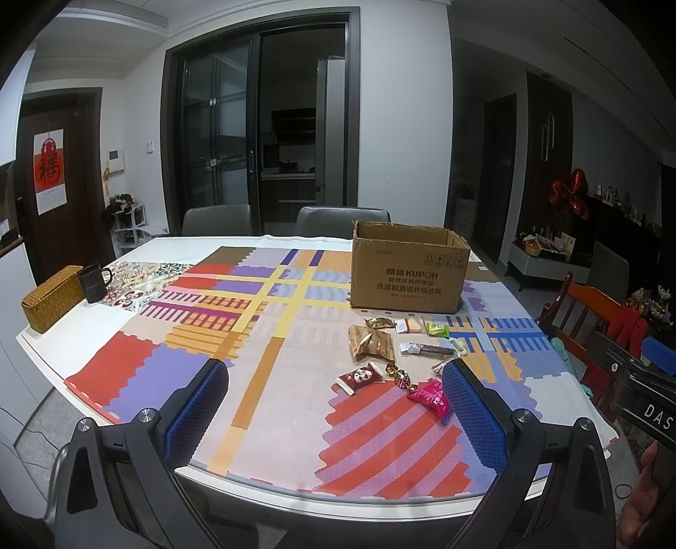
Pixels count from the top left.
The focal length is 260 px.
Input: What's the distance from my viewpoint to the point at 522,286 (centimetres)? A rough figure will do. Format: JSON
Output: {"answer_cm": 210}
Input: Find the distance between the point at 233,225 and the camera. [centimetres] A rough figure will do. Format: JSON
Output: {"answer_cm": 108}
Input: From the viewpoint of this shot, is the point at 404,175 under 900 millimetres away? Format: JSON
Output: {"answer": false}
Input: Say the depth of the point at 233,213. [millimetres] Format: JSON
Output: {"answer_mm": 1082}
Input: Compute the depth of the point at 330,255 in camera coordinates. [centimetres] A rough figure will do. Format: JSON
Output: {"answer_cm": 81}
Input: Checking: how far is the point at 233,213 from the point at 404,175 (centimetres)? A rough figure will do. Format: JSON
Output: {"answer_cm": 105}
